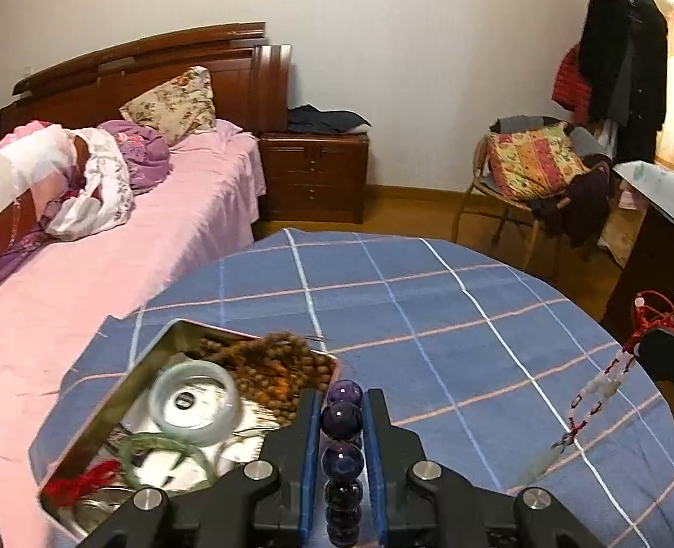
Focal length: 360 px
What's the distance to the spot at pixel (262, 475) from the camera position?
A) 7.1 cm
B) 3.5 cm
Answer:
A)
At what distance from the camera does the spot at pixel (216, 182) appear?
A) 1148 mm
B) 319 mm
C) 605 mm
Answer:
A)
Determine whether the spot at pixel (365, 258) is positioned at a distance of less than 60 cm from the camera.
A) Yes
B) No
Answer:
A)
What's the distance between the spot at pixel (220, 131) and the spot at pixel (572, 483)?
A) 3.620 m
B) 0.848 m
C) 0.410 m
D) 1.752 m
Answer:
D)
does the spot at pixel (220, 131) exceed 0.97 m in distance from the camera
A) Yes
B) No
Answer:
A)
